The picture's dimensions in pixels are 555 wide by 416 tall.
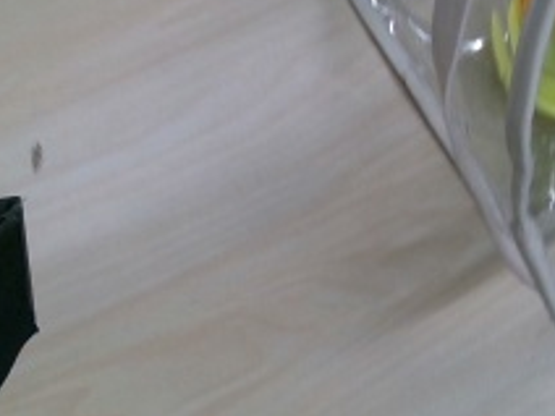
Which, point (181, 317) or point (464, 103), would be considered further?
point (464, 103)

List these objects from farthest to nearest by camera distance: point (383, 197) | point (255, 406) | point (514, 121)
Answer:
point (383, 197) > point (255, 406) > point (514, 121)

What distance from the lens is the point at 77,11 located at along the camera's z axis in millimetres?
322

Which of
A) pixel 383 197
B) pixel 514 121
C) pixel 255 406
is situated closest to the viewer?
pixel 514 121

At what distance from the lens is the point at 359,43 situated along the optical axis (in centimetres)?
32.5

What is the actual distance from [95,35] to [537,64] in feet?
0.805

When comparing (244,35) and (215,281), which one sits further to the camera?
(244,35)

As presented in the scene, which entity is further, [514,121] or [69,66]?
[69,66]

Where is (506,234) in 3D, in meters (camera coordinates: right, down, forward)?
(0.120, 0.014, 0.303)

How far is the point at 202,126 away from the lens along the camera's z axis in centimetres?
31.2

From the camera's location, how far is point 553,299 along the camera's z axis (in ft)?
0.587

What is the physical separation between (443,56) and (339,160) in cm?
10.8

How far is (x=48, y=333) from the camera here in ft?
0.948

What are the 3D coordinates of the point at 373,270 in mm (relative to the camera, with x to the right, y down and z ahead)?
(50, 33, 301)

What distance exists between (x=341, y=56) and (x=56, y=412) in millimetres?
243

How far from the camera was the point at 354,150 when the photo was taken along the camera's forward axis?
31.3 cm

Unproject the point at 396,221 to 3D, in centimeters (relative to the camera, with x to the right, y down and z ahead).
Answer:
(6.3, 0.7, 30.7)

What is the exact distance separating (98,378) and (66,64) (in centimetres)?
17.3

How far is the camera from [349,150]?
31.3cm

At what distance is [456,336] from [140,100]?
0.211 m

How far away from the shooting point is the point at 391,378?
0.958 feet

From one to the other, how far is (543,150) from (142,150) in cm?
21.7

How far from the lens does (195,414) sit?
28.5 centimetres
